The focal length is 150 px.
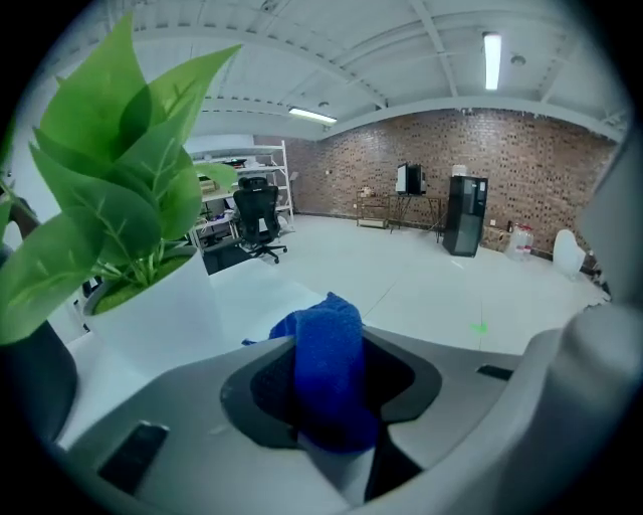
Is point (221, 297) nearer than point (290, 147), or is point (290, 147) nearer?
point (221, 297)

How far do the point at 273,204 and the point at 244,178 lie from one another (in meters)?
0.638

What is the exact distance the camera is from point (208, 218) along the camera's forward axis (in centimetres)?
227.9

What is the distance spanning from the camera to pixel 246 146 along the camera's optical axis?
2.301 meters

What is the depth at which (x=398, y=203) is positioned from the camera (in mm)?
3095

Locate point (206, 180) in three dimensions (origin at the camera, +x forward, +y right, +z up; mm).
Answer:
(2005, -1954, 1223)

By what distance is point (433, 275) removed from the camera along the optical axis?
1441mm

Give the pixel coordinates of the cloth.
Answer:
(326, 372)

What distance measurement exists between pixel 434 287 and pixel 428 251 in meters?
0.896

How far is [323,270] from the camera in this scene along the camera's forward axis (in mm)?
1753

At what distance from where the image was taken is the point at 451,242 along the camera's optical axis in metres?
1.796

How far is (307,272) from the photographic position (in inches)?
68.37

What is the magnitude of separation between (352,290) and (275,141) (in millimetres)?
5636

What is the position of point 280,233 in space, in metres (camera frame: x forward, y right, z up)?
(3.269, -0.954, 0.445)

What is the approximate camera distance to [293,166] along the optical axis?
5.297 metres

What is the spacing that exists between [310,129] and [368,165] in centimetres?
202.0

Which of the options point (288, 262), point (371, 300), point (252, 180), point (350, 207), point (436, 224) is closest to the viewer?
point (371, 300)

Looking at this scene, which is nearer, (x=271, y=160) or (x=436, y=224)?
(x=436, y=224)
